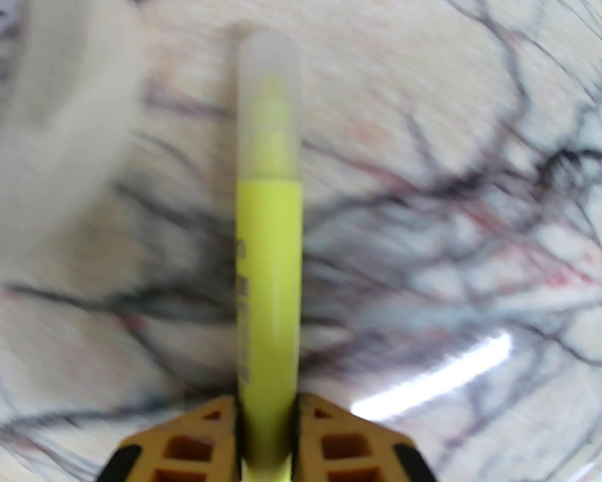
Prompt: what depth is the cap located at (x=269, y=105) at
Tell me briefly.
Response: Approximately 73 millimetres.

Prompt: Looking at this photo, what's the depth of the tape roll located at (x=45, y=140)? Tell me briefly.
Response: It's about 46 millimetres away.

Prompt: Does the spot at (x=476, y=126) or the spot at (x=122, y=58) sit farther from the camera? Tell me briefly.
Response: The more distant is the spot at (x=476, y=126).

